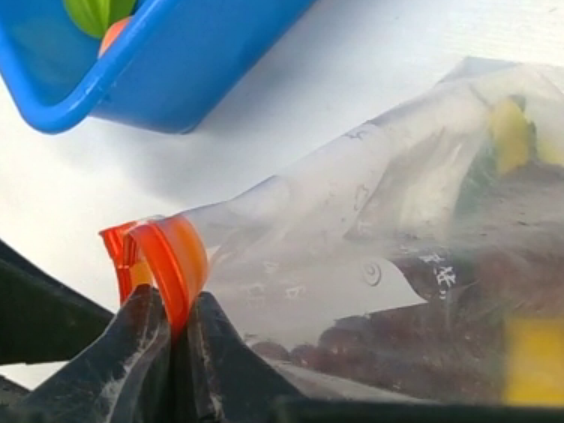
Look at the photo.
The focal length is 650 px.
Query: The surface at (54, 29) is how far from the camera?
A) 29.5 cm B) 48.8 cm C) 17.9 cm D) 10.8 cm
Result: B) 48.8 cm
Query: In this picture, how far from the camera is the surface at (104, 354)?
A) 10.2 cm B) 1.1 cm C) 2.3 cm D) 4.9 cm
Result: A) 10.2 cm
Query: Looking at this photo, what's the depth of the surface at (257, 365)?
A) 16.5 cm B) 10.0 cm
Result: B) 10.0 cm
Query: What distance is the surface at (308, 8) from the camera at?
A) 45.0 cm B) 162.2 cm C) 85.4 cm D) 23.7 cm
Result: A) 45.0 cm
